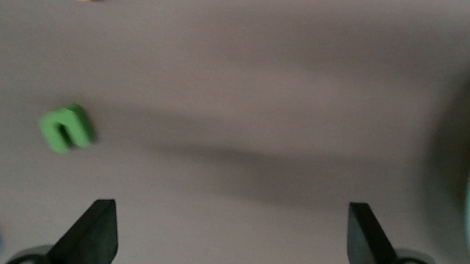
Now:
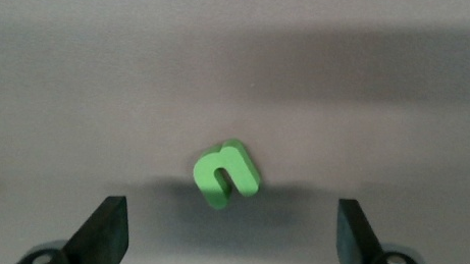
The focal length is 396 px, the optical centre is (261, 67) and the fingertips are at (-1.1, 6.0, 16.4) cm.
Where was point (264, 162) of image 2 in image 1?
[97, 124]
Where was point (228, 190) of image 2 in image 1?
[67, 140]
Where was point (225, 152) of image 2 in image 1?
[66, 113]
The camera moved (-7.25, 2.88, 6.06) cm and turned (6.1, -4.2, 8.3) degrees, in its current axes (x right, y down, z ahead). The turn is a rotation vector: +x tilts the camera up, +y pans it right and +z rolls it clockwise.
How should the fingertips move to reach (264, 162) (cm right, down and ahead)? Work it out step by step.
Match in image 1: (97, 124)
Lens distortion: small
Corrected for the turn = (97, 124) rotated by (-6.1, 4.2, -8.3) degrees = (139, 187)
Parallax in x = 139 − 264 = -125 px
Pixels from centre = 139 − 261 = -122 px
Depth = (focal length × move right − pixels from centre × move ahead) ÷ parallax = (396 × (-7.25) − (-122) × 6.06) ÷ (-125) = (-2871 − (-739.32)) ÷ (-125) = -2131.68 ÷ (-125) = 17.1 cm
Right of the camera = (x − centre x) × depth ÷ focal length = (264 − 261) × 17.1 ÷ 396 = 0.1 cm
Down from the camera = (y − centre y) × depth ÷ focal length = (162 − 67) × 17.1 ÷ 396 = 4.1 cm
From the fingertips = (right, down, depth) − fingertips = (0.1, 4.1, 17.1) − (-1.1, 6.0, 16.4) = (1.2, -1.9, 0.7) cm
Is that point where the fingertips would close? maybe
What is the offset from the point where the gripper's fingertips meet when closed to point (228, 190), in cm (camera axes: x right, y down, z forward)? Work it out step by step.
Match in image 1: (67, 140)
Lens distortion: small
Corrected for the turn = (67, 140) rotated by (-6.1, 4.2, -8.3) degrees = (112, 207)
Parallax in x = 112 − 228 = -116 px
Pixels from centre = 112 − 261 = -149 px
Depth = (focal length × move right − pixels from centre × move ahead) ÷ parallax = (396 × (-7.25) − (-149) × 6.06) ÷ (-116) = (-2871 − (-902.94)) ÷ (-116) = -1968.06 ÷ (-116) = 17.0 cm
Right of the camera = (x − centre x) × depth ÷ focal length = (228 − 261) × 17.0 ÷ 396 = -1.4 cm
Down from the camera = (y − centre y) × depth ÷ focal length = (190 − 67) × 17.0 ÷ 396 = 5.3 cm
From the fingertips = (right, down, depth) − fingertips = (-1.4, 5.3, 17.0) − (-1.1, 6.0, 16.4) = (-0.3, -0.7, 0.6) cm
Is that point where the fingertips would close? maybe
